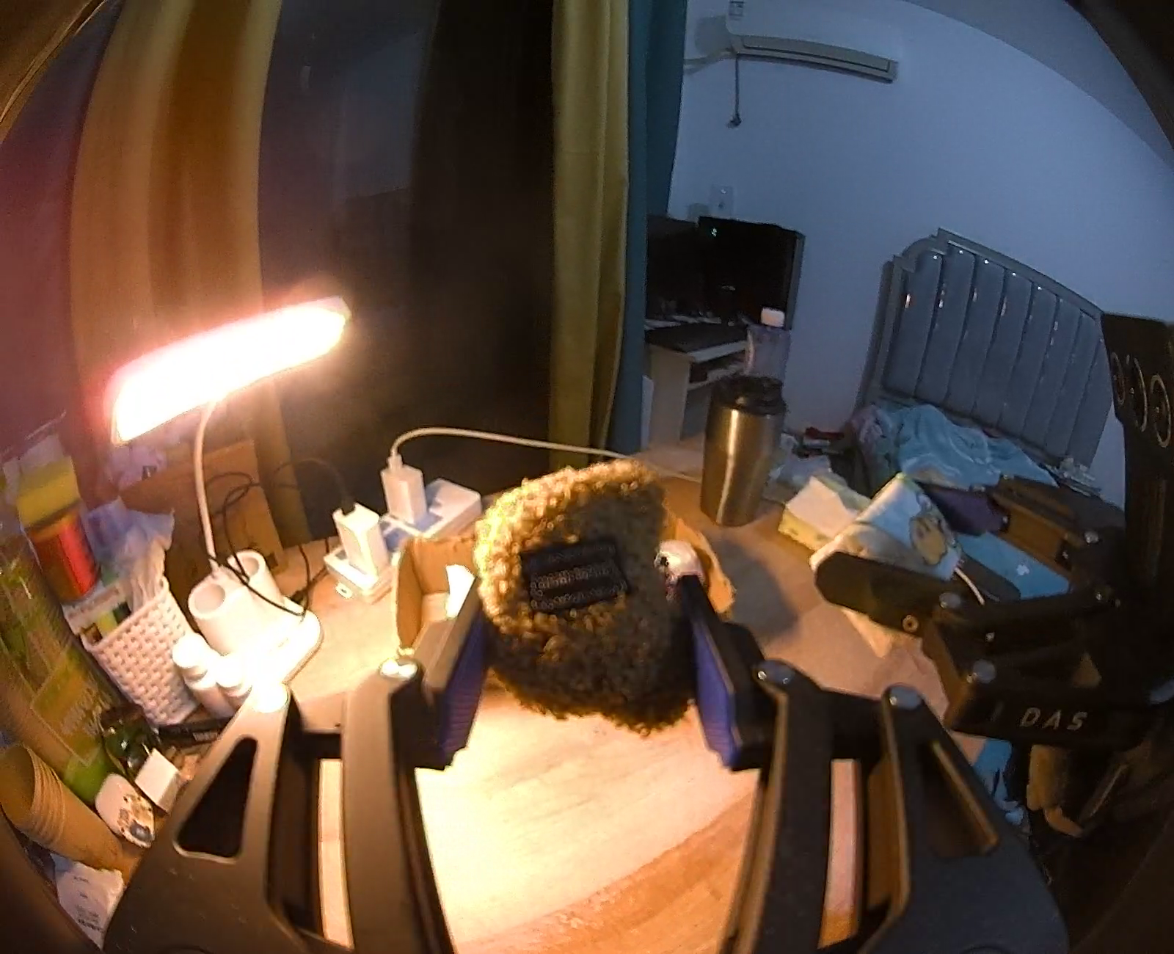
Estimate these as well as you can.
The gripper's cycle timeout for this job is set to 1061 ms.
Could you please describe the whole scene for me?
A black two-jaw gripper holds a curly brown fuzzy object with a dark patch over a wooden desk lit by a bright lamp. The desk also holds chargers, a white woven basket, a metal tumbler and various small items. Behind it are curtains, a dark screen, a bed with a padded headboard and a wall-mounted air conditioner.
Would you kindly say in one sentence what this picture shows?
It shows a gripper holding a fuzzy brown object above a cluttered, lamp-lit desk in a bedroom.
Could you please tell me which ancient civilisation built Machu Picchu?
Machu Picchu was built by the Inca civilisation.
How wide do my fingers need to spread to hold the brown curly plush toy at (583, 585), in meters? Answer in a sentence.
The brown curly plush toy at (583, 585) has a width of 0.043 metres.
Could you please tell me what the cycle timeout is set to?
The cycle timeout is set to 1061 ms.
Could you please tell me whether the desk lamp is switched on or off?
The desk lamp is switched on.
